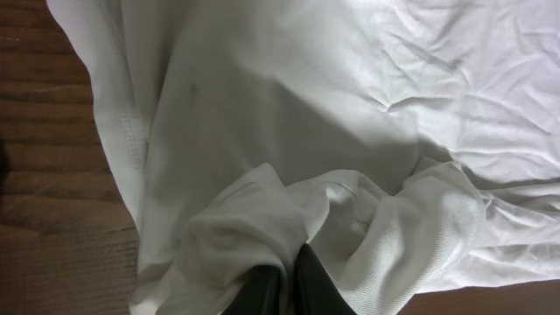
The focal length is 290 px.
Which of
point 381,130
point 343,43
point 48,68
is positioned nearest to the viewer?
point 48,68

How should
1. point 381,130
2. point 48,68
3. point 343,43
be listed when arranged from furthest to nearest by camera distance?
point 381,130, point 343,43, point 48,68

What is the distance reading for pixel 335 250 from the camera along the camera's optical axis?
169 mm

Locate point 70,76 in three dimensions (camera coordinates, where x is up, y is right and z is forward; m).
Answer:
(0.037, -0.096, 0.128)

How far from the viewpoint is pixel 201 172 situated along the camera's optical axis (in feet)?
0.488

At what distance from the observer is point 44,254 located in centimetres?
13.9

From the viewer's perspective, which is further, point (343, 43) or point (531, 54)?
point (531, 54)

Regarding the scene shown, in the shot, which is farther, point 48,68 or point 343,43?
point 343,43

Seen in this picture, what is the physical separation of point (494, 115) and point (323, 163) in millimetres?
130

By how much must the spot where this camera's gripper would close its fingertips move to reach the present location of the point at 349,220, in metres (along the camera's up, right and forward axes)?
(-0.004, 0.042, 0.076)

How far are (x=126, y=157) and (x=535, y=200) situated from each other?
0.955 ft

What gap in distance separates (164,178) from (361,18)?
0.134m

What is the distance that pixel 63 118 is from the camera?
130mm

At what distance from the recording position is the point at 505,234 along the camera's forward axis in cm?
21.5

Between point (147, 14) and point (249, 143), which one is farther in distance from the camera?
point (249, 143)

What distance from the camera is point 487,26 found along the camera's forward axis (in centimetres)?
17.5

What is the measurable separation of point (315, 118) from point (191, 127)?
0.067m

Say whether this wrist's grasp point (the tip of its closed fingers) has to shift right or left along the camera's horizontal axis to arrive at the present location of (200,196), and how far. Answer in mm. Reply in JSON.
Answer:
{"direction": "left", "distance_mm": 42}

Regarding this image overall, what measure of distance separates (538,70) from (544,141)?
0.178 ft

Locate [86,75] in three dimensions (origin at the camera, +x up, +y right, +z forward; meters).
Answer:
(0.038, -0.090, 0.129)

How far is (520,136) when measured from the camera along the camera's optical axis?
204 mm

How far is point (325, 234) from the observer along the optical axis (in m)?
0.167

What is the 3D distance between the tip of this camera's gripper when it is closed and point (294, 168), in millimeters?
75

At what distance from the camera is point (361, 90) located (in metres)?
0.165

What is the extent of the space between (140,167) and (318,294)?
114 millimetres

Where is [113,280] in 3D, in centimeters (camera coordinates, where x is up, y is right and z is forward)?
(-6.5, -9.0, 15.1)

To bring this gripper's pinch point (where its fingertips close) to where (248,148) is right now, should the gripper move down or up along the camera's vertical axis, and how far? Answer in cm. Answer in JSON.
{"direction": "up", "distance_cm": 3.9}
